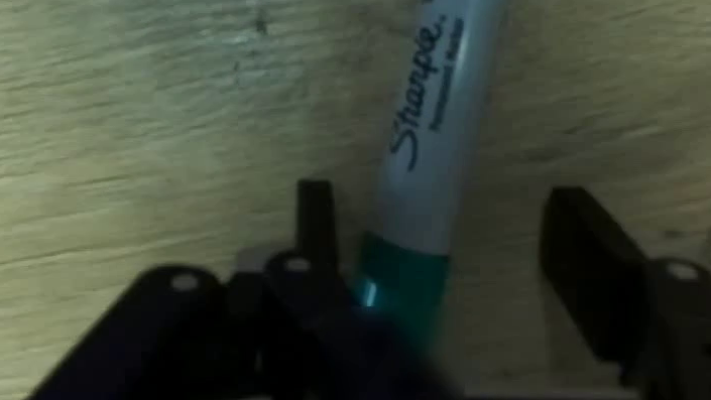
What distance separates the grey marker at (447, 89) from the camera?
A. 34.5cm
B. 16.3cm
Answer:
B
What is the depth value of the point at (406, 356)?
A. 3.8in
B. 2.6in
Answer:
A
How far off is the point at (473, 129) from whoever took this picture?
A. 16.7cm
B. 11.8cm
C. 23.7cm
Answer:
A
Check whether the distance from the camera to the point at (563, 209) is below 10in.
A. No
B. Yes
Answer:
B
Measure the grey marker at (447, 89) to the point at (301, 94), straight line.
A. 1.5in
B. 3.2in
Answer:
A
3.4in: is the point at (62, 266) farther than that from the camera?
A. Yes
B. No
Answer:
A
